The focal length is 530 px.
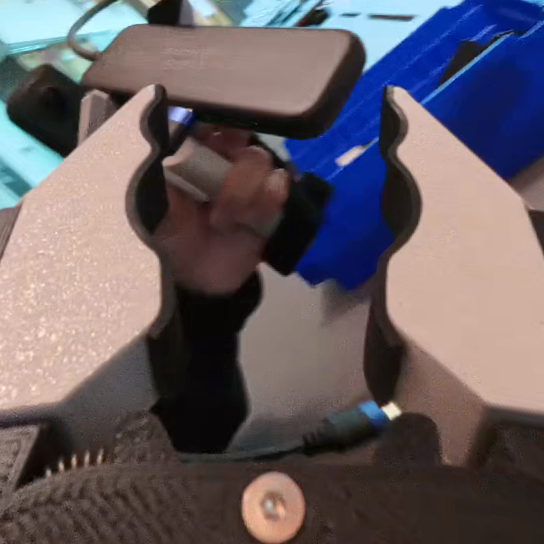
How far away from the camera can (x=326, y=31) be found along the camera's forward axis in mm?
152

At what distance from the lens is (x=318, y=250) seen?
1.544ft

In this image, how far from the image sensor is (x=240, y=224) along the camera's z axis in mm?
289

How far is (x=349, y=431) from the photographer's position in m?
0.380

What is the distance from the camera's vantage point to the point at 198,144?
28.1cm

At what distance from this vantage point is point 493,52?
14.30 inches

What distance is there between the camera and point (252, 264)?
1.041 feet

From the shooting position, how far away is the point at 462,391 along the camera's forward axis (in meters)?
0.070
